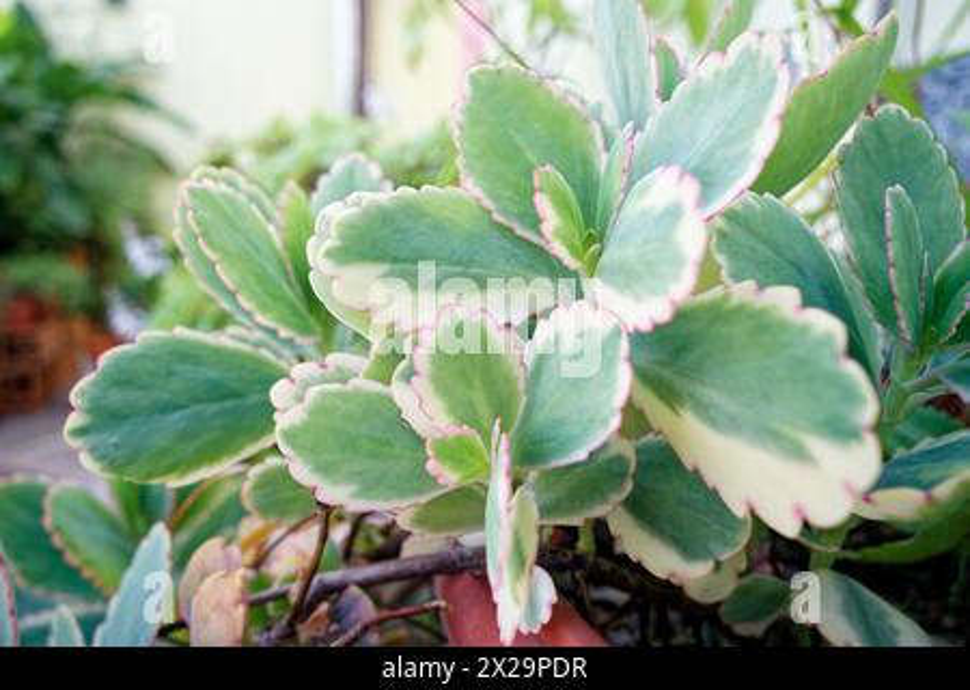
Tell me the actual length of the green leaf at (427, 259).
~5cm
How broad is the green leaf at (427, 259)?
~3cm
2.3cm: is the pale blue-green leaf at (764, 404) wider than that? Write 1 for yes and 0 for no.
1
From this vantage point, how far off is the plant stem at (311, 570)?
~32cm
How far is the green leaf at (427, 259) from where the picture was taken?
~28cm
